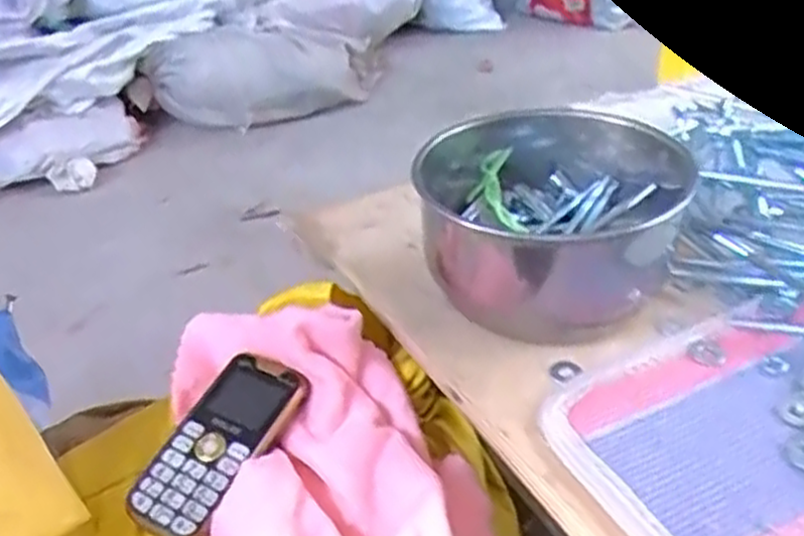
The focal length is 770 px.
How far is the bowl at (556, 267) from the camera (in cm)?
51.9
